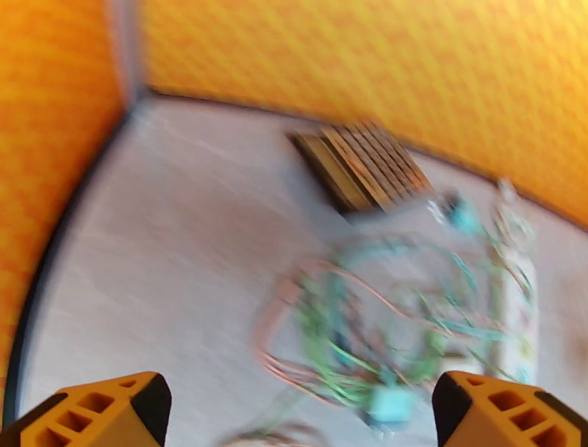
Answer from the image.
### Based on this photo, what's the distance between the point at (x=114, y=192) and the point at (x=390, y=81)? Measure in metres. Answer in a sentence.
The direct distance between the point at (x=114, y=192) and the point at (x=390, y=81) works out to 0.417 metres.

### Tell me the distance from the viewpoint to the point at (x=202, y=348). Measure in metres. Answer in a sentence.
From the lens, the point at (x=202, y=348) is about 0.285 metres away.

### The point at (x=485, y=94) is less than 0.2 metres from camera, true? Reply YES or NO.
NO

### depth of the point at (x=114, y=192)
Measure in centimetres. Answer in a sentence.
The point at (x=114, y=192) sits 35.0 centimetres from the camera.

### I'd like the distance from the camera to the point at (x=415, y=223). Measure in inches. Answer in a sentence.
The camera sees the point at (x=415, y=223) at a depth of 15.9 inches.

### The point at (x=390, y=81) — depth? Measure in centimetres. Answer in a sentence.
Along the camera's viewing axis, the point at (x=390, y=81) is 39.8 centimetres out.

